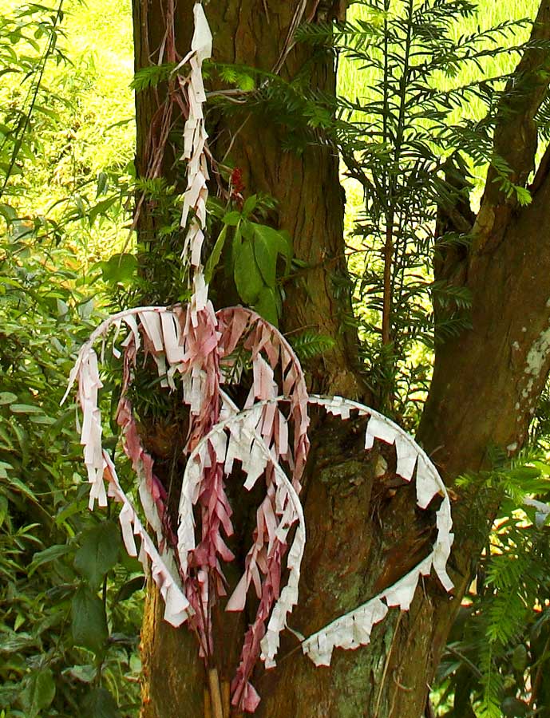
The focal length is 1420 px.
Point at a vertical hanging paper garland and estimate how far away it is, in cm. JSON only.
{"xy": [231, 439], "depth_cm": 232.8}
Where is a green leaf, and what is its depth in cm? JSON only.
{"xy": [98, 552], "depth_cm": 256.7}
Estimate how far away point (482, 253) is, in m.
2.527
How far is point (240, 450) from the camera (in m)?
2.330
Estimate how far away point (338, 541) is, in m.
2.463
